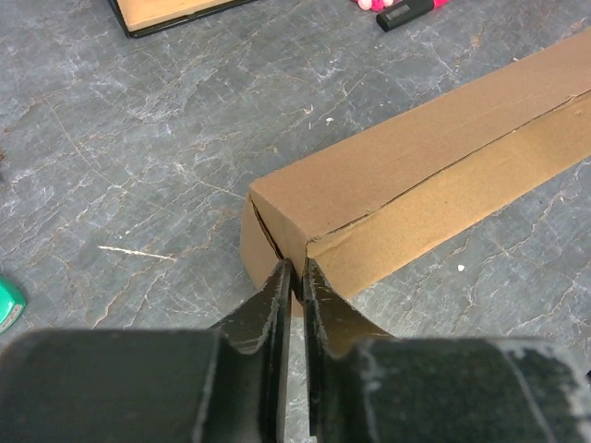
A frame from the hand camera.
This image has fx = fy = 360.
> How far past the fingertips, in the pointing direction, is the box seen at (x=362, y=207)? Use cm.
2.5 centimeters
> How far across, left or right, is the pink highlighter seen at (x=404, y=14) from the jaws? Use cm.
12.6 centimeters to the right
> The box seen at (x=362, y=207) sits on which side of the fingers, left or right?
Right
